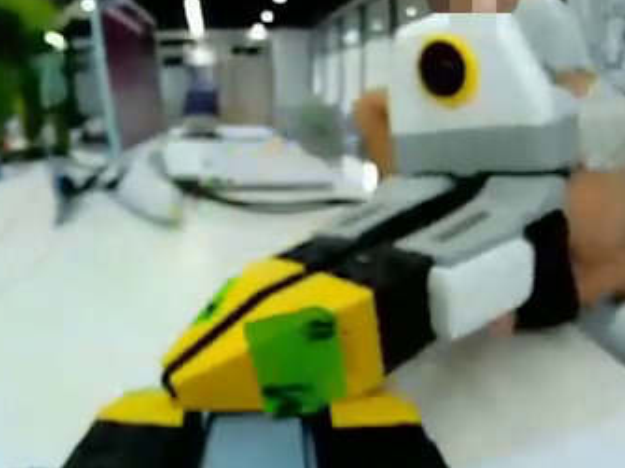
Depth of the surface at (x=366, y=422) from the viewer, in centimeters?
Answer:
Approximately 8.4 centimeters
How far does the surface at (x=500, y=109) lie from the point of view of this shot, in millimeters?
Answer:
Approximately 126 millimeters
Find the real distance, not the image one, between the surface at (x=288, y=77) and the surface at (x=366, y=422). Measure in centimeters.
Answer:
Approximately 618.3 centimeters
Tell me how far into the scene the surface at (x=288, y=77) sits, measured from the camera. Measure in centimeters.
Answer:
Approximately 575.7 centimeters
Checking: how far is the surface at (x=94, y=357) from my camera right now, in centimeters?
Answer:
Approximately 14.3 centimeters
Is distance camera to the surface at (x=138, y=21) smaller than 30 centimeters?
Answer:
No
